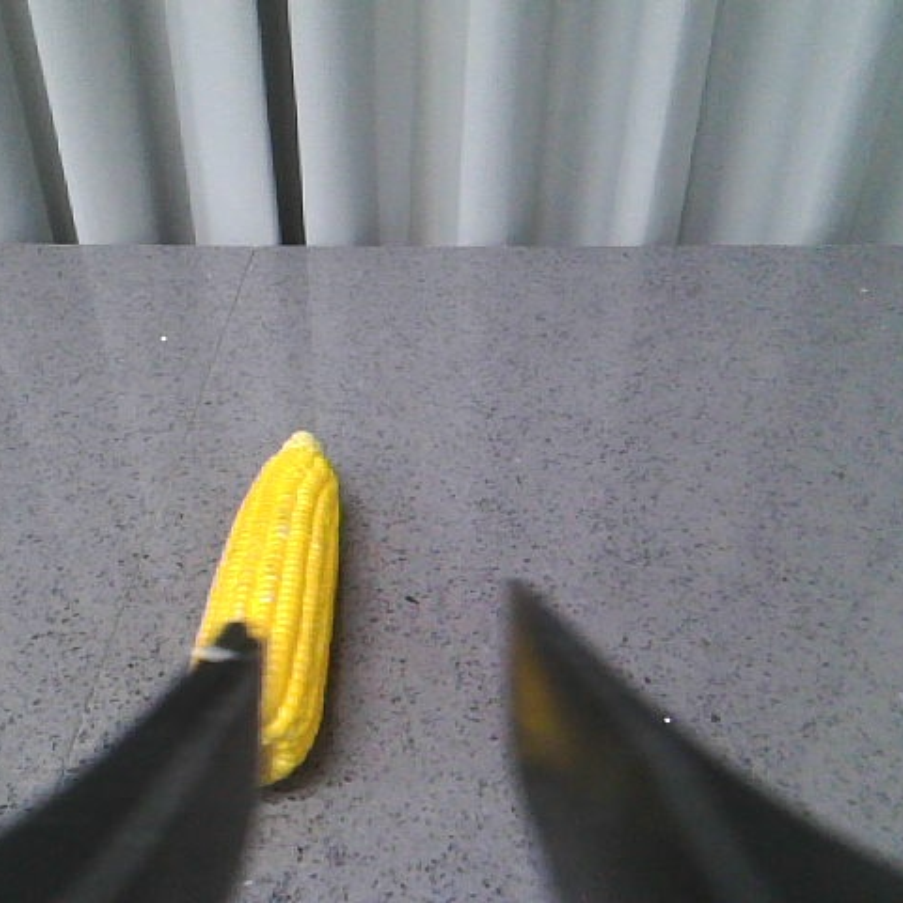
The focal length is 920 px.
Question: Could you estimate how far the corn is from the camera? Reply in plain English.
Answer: Estimated at 34.3 centimetres.

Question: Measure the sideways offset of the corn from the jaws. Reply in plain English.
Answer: Roughly 4.0 centimetres left for the corn.

